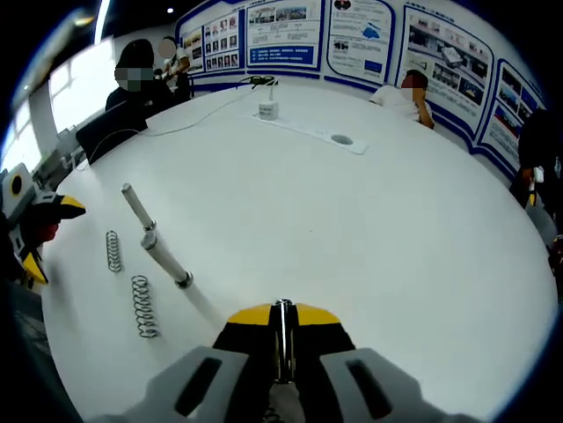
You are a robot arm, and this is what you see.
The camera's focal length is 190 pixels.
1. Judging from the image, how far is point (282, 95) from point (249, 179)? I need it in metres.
0.524 meters
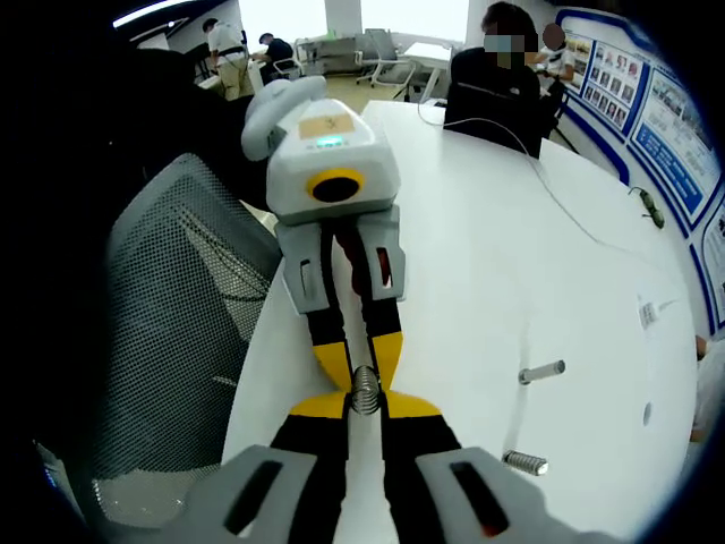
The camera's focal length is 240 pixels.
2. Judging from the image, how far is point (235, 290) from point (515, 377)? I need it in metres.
0.300 meters
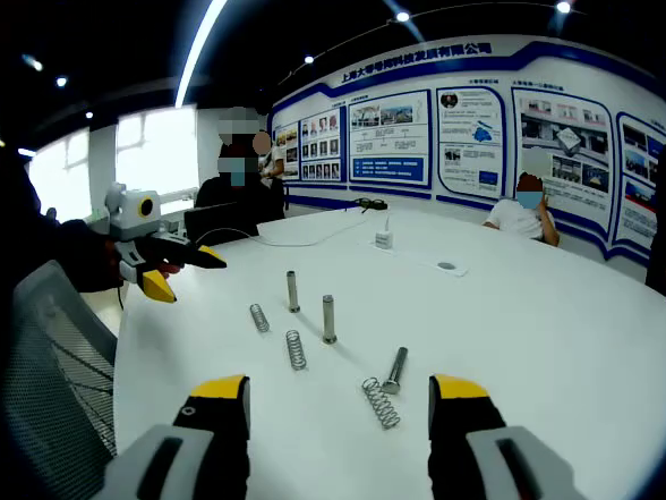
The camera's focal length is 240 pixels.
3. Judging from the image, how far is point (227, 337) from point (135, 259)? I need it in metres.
0.153 meters
